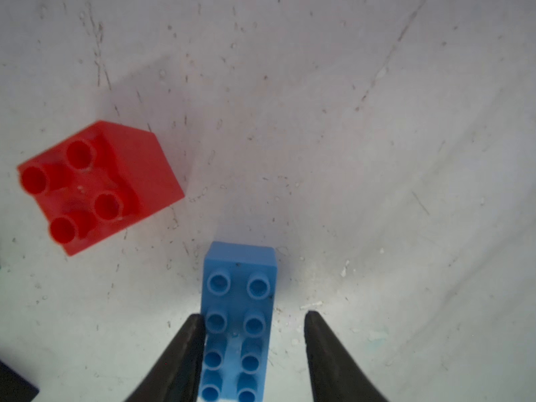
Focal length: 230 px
<question>In the wrist-mounted camera's picture, how far above or below the tool's aim does the light-blue brick @ (239, 274) appear? [millimetres] Roughly is fine.</question>
<answer>up 17 mm</answer>
<question>what's the in-plane offset to the red brick @ (97, 188) from the tool tip's line
[millimetres] Roughly is fine.</question>
<answer>left 51 mm, up 57 mm</answer>
<question>Relative to my fingertips, how far to the side is the light-blue brick @ (239, 274)? [millimetres] Roughly is fine.</question>
<answer>left 6 mm</answer>
